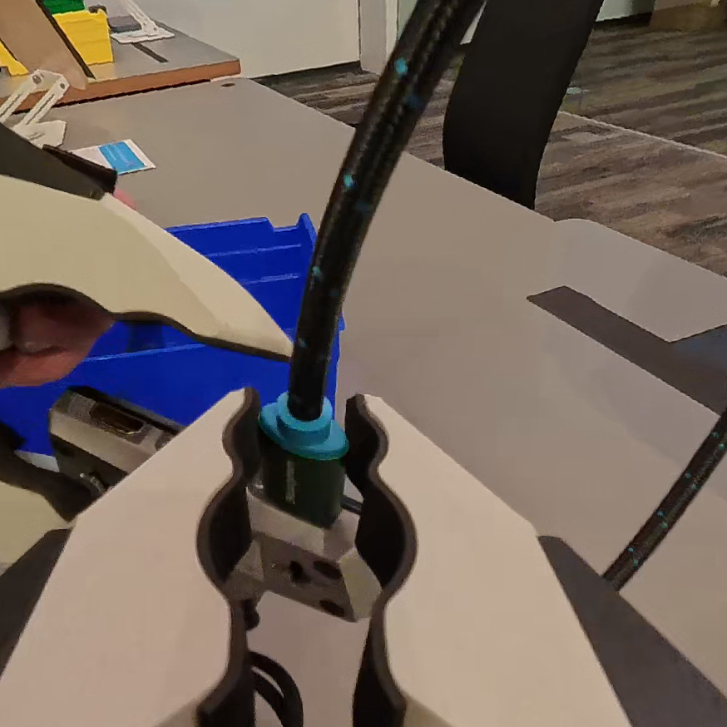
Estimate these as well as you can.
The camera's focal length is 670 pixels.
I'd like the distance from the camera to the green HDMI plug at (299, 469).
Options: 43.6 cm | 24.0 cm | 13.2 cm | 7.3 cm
13.2 cm
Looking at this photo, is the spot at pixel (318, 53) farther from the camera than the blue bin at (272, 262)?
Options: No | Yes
Yes
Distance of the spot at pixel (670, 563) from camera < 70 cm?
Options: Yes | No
Yes
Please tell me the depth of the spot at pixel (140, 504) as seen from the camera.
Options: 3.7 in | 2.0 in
3.7 in
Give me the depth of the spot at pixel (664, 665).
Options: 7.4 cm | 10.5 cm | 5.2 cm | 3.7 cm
7.4 cm
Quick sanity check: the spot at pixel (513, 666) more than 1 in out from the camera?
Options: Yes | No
Yes
